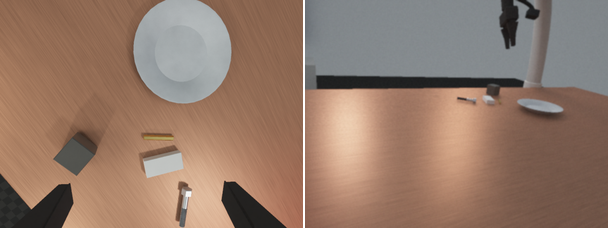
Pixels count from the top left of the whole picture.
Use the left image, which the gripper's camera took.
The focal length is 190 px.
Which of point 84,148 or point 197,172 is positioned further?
point 197,172

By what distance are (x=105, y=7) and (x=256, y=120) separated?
0.303 m

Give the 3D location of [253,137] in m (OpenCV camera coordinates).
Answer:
(0.179, 0.041, 0.335)

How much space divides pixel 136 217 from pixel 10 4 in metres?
0.354

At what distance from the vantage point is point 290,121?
0.345 meters

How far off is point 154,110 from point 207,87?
89mm

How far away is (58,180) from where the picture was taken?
282mm

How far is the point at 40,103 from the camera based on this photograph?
267 millimetres

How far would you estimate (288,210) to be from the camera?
14.38 inches

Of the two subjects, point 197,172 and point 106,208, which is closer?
point 106,208

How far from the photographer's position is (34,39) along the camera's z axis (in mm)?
258

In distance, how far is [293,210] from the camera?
1.205 feet

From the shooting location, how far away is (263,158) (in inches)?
13.50

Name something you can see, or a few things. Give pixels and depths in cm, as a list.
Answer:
- cube (76, 153): 24.7 cm
- block (163, 163): 29.5 cm
- plate (182, 50): 29.2 cm
- bolt (184, 204): 31.0 cm

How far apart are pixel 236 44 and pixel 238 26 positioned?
29mm

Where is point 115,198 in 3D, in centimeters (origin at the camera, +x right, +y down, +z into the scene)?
(-5.7, 13.3, 30.1)

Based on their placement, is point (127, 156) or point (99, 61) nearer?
point (99, 61)

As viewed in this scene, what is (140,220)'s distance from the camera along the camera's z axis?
0.312 m
